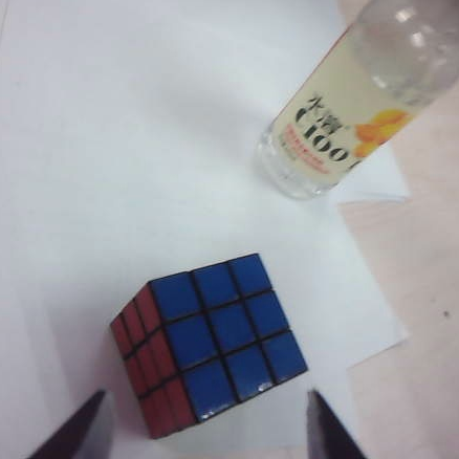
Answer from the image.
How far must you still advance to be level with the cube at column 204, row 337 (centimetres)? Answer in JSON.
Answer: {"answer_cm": 7.6}
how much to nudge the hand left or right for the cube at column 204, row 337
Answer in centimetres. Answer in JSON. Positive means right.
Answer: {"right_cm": -1.1}
